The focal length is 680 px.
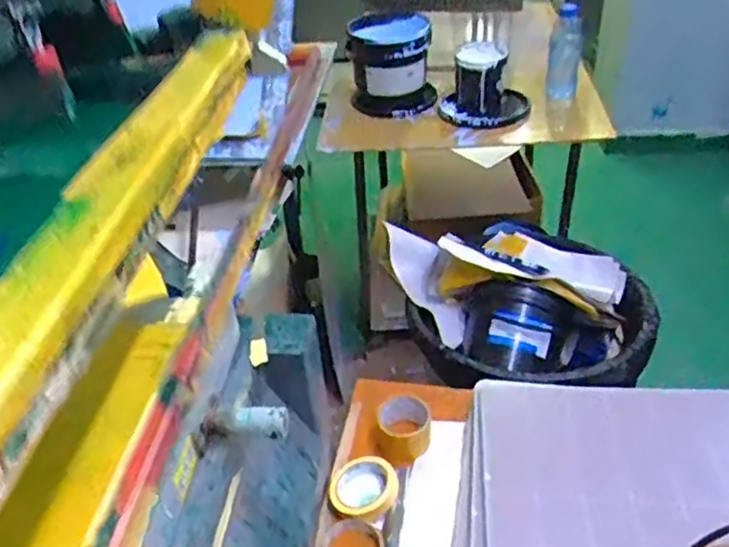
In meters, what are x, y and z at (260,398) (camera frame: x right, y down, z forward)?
(-0.136, 0.163, 0.889)

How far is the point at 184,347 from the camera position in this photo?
0.41m

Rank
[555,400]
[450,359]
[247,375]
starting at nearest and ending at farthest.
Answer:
[247,375] → [555,400] → [450,359]

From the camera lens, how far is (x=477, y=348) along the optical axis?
149.7 cm

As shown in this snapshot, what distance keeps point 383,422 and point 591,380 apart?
1.663 feet

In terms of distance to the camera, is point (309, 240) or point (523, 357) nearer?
point (523, 357)

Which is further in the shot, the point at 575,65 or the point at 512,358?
the point at 575,65

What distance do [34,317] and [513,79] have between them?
1732 millimetres

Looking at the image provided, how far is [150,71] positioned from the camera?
2.384ft

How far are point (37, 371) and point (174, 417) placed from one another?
8.0 cm

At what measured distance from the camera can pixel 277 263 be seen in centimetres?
223.4

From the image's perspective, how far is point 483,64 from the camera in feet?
5.07

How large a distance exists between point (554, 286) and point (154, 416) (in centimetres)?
117.3

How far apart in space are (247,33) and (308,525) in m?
0.61

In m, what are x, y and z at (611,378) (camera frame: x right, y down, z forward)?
(0.493, 0.210, 1.369)

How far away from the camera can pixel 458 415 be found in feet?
3.64

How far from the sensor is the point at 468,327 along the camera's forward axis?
1.48m

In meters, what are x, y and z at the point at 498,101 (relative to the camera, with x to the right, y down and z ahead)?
(0.322, -0.414, 1.647)

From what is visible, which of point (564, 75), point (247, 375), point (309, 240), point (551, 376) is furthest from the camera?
point (309, 240)

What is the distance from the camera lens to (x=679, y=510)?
1.01m

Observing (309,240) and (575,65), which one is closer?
(575,65)

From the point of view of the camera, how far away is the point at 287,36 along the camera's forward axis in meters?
1.52

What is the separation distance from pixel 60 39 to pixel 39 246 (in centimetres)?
37.1
